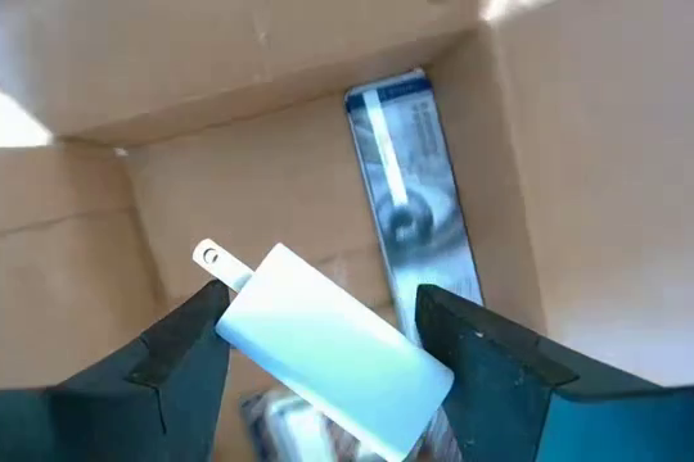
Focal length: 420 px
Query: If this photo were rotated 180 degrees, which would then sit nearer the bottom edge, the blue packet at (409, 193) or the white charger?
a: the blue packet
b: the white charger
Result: a
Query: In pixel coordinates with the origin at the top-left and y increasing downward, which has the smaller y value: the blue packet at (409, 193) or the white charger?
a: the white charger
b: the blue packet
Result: b
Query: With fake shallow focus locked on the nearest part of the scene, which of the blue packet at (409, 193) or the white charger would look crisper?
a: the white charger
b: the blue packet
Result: a
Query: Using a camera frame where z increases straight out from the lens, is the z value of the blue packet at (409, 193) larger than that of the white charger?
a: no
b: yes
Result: b
